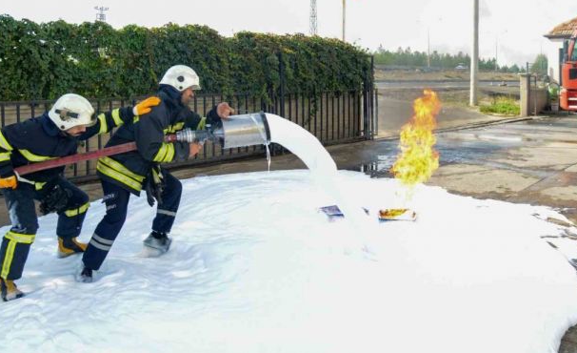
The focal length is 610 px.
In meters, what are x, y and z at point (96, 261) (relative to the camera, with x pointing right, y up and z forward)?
(-1.44, -0.64, 4.60)

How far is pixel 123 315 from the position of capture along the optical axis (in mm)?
3873

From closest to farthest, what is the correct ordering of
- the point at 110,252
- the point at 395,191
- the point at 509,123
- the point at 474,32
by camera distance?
1. the point at 110,252
2. the point at 395,191
3. the point at 509,123
4. the point at 474,32

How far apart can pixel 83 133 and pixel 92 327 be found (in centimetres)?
170

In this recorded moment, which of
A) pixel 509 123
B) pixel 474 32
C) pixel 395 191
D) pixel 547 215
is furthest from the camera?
pixel 474 32

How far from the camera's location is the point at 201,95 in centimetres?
1061

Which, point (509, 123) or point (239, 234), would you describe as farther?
point (509, 123)

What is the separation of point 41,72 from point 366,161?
5.68 m

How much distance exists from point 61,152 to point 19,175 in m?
0.34

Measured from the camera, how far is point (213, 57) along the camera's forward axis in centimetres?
1088

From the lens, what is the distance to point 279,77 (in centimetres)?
1219

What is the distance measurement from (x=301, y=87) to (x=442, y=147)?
10.8 ft

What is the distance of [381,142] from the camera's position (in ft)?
46.3

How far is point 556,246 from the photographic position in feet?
18.8

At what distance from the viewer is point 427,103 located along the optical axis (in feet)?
29.3

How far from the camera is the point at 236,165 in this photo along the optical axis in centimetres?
1074

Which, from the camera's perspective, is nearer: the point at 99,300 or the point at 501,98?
the point at 99,300

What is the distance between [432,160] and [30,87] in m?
6.44

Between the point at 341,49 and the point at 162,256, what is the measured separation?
375 inches

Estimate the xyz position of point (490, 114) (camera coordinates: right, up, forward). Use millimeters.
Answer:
(7449, 2296, 22388)

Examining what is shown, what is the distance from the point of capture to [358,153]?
12339mm

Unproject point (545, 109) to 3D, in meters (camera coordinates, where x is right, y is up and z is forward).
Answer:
(9.56, 2.50, 22.63)
